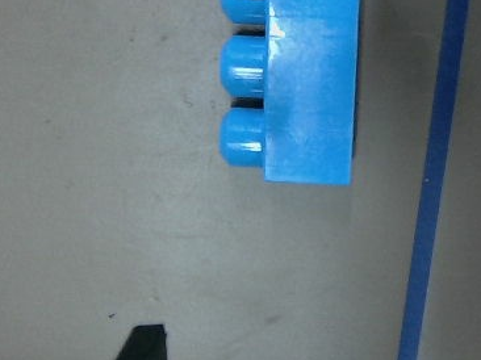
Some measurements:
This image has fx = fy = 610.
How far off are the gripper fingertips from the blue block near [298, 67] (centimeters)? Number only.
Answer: 12.2
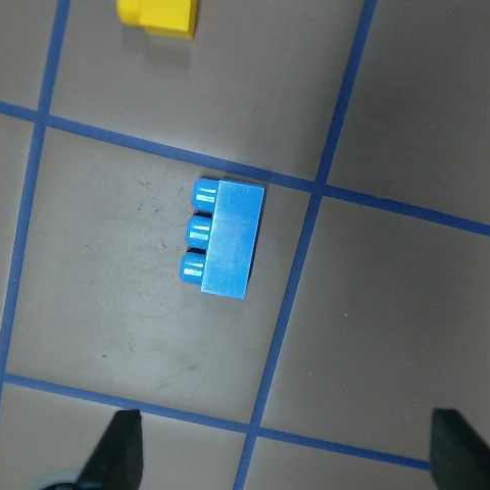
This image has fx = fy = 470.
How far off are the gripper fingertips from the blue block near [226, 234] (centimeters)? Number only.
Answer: 24.1
